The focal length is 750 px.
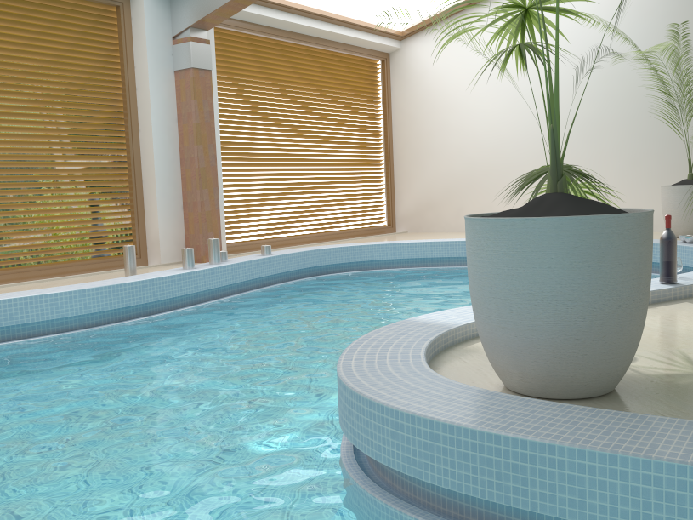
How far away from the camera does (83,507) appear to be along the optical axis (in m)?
2.51

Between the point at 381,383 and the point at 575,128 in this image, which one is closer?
the point at 381,383

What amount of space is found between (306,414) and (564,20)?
9159 mm

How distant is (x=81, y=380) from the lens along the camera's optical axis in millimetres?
4297

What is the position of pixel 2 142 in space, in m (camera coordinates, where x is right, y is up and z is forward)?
(-3.41, 1.16, 7.44)

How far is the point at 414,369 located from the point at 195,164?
20.5ft

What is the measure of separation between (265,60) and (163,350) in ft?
21.3

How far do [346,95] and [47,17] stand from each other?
5.32 meters

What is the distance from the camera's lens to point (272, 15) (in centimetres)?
994

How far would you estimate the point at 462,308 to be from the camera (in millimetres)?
4185

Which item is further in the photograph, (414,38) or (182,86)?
(414,38)

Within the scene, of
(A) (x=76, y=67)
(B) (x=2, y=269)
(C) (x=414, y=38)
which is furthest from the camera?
(C) (x=414, y=38)

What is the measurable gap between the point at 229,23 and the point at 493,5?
4.28 meters

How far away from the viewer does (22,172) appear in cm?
766

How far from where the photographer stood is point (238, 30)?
9768mm

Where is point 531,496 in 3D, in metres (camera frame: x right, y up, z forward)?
(0.50, -0.64, 2.03)

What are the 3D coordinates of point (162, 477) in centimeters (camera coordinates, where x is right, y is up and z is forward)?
(-67, -80, 275)

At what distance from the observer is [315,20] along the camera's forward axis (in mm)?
10681

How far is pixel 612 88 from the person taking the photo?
418 inches

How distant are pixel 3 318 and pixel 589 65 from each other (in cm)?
857

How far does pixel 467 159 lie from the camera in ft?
39.5

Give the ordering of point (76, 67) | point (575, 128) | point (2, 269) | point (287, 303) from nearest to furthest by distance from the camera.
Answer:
point (287, 303) → point (2, 269) → point (76, 67) → point (575, 128)

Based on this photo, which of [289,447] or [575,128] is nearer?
[289,447]
